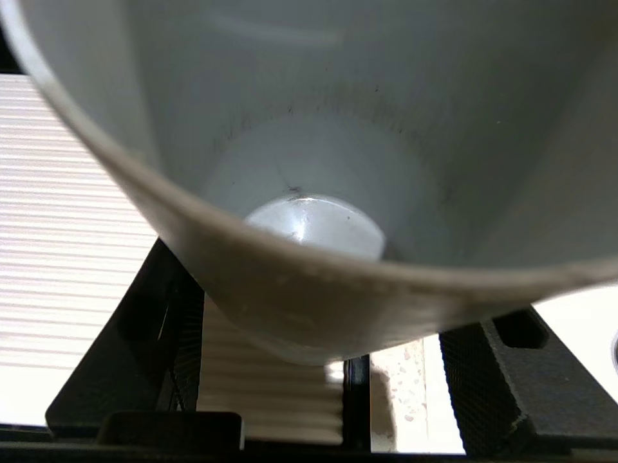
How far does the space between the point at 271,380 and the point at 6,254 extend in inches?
4.27

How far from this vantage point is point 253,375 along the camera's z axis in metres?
0.139

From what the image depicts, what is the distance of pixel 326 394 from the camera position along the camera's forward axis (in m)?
0.139

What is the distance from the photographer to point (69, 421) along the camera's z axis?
65 millimetres

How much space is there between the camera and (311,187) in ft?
0.483

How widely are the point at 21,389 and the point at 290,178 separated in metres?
0.113

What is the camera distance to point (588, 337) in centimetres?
37.0

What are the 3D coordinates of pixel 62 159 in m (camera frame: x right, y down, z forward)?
(-0.102, -0.030, 0.165)

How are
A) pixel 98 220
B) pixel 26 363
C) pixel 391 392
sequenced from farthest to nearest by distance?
pixel 391 392 → pixel 98 220 → pixel 26 363

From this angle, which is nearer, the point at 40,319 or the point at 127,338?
the point at 127,338

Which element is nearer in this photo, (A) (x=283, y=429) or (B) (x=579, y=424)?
(B) (x=579, y=424)

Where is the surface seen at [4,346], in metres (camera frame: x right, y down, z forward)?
(-0.104, 0.039, 0.134)

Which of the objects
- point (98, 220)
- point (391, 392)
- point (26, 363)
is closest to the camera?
point (26, 363)

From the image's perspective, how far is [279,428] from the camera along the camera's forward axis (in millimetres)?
134

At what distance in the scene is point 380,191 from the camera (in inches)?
5.34

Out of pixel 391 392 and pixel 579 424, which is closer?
pixel 579 424

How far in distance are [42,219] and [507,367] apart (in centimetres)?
16.1

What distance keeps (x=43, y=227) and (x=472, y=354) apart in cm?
15.3

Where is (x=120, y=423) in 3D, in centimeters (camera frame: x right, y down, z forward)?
(-3.0, 3.0, 6.3)

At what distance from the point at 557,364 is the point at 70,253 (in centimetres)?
15.3

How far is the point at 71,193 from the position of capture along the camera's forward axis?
0.524 ft

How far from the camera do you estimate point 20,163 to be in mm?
163
